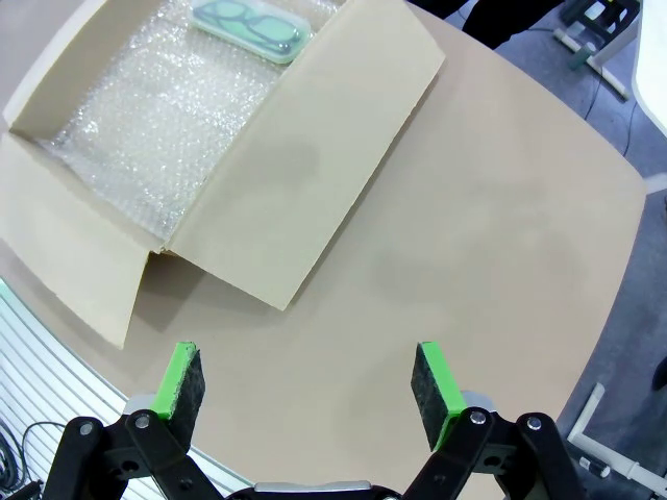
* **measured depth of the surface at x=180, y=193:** 372 millimetres
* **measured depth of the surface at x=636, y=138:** 1276 millimetres
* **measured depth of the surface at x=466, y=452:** 79 millimetres
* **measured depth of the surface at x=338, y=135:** 329 millimetres
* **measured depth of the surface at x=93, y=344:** 364 millimetres
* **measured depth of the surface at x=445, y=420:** 98 millimetres
